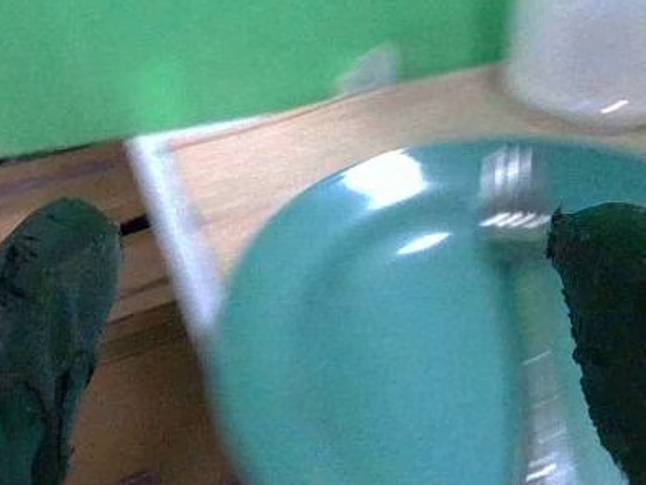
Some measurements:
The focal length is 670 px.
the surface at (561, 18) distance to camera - 310mm
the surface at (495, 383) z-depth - 225mm
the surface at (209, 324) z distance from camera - 249mm
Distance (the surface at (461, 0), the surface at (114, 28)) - 201mm
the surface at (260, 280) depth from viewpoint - 260mm
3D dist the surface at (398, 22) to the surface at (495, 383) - 237mm
